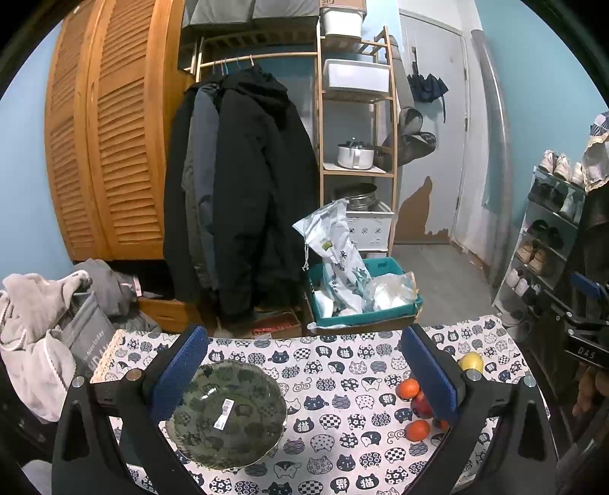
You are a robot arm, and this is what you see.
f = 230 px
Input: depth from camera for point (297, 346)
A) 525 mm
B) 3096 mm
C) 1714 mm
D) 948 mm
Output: A) 525 mm
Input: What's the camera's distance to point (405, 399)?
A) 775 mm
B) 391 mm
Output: B) 391 mm
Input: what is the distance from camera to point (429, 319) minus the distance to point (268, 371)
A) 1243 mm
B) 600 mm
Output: B) 600 mm
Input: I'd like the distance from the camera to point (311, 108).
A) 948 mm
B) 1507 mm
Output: A) 948 mm
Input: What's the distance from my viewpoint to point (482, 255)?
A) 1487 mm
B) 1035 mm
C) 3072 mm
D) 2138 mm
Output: A) 1487 mm
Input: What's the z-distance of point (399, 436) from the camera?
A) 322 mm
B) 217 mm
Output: A) 322 mm
